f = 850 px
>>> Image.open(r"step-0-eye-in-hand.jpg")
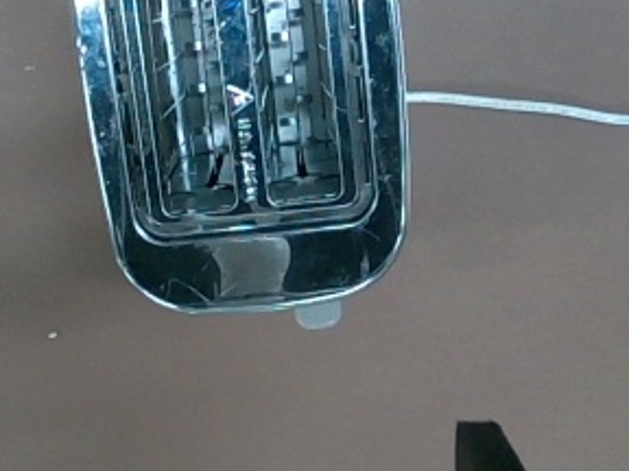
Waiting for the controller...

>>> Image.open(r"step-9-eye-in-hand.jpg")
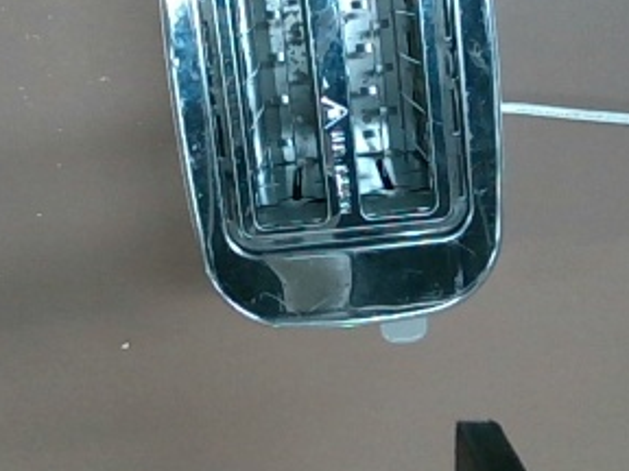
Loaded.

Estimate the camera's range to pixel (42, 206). 593 millimeters
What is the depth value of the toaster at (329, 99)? 404 millimeters
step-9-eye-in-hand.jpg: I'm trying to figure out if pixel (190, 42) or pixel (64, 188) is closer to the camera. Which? Pixel (190, 42)
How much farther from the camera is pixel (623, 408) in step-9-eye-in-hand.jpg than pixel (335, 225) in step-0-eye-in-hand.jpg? 220 millimeters
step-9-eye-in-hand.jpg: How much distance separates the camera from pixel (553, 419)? 641 millimeters
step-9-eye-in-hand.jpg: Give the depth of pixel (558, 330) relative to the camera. 621 millimeters
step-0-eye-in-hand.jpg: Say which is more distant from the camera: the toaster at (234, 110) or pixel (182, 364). Pixel (182, 364)
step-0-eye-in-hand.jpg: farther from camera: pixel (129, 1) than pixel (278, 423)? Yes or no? No
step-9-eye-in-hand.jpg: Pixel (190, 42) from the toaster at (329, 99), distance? 71 millimeters
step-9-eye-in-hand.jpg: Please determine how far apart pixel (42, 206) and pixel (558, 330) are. 376 millimeters
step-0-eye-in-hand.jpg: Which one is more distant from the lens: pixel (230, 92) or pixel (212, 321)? Pixel (212, 321)
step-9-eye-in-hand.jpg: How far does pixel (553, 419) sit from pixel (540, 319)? 78 millimeters
